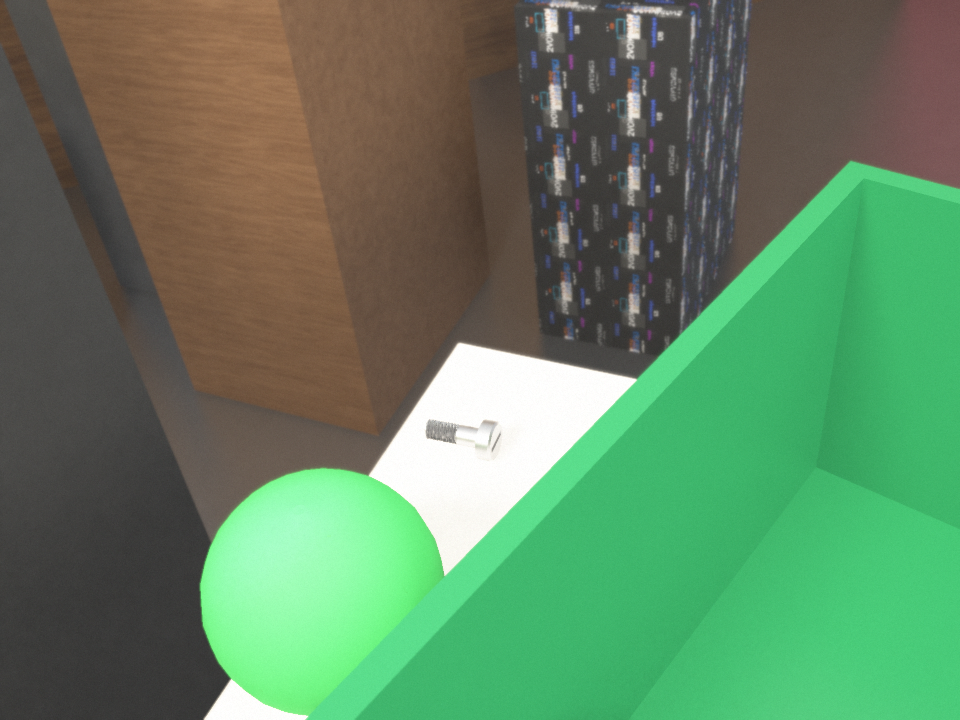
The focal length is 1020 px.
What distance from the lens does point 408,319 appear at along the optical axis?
5.722ft

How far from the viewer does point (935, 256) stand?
11.15 inches

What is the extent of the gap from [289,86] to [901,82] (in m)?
1.768

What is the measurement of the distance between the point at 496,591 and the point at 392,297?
4.890 ft

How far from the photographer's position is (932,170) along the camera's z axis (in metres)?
2.182

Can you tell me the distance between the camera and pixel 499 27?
2691mm

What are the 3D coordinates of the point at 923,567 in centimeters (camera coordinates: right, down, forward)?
(14.1, 6.6, 32.3)

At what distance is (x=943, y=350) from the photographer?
29.9 centimetres

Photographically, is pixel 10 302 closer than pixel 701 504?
No

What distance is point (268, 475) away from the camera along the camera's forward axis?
1684 mm

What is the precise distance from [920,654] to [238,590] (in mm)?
198

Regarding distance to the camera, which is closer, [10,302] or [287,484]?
[287,484]

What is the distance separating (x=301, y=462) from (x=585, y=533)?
59.81 inches

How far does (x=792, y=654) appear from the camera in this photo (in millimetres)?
304

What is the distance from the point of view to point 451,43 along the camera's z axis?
1692 millimetres

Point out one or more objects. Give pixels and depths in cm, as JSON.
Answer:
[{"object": "bolt", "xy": [468, 436], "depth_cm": 37.8}]

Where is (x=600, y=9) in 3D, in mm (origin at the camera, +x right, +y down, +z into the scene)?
(171, -497, 1442)

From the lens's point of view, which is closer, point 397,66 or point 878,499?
point 878,499
